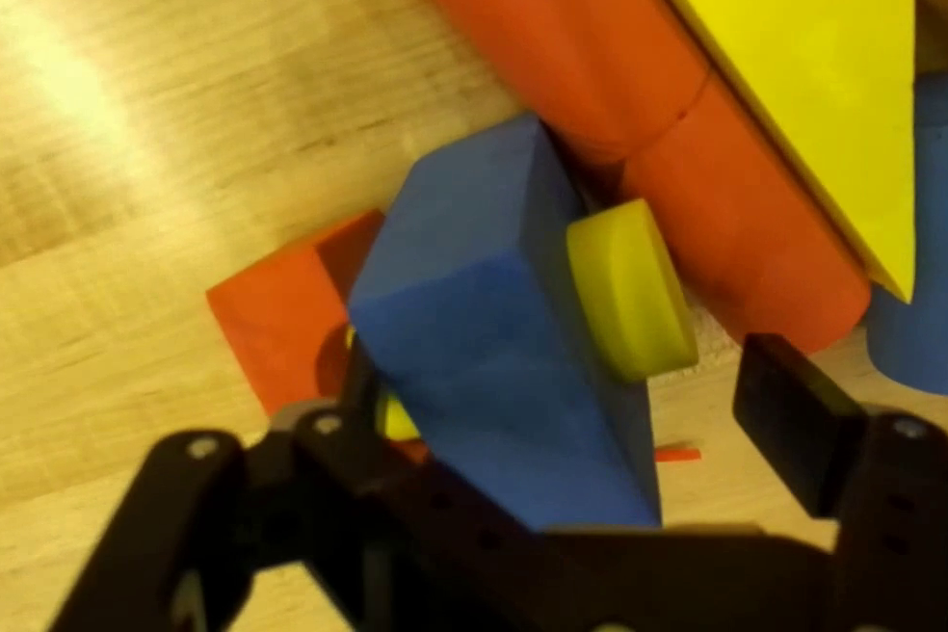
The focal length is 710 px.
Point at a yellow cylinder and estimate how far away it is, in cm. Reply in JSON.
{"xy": [633, 290], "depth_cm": 14.5}
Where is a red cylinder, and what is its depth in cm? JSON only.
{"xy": [744, 236], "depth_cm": 16.9}
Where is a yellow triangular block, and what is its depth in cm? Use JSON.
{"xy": [822, 65], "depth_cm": 14.9}
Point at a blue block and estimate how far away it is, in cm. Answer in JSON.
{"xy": [493, 354], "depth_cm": 13.4}
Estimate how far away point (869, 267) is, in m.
0.175
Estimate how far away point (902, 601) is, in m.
0.073
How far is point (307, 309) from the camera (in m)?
0.175
